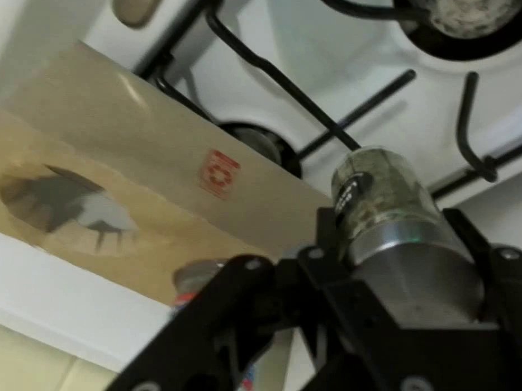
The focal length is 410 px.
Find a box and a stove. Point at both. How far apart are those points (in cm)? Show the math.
Box: at (157, 167), depth ~ 22.7 cm
Stove: at (432, 112), depth ~ 30.8 cm
Gap in the image plane ~ 18.2 cm
Depth gap = 30.8 - 22.7 = 8.1 cm
Straight-line distance = sqrt(gap in the image plane**2 + depth gap**2) = sqrt(18.2**2 + 8.1**2) = 19.9 cm
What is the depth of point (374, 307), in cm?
9.3
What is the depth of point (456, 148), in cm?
32.2
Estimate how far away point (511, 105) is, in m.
0.295
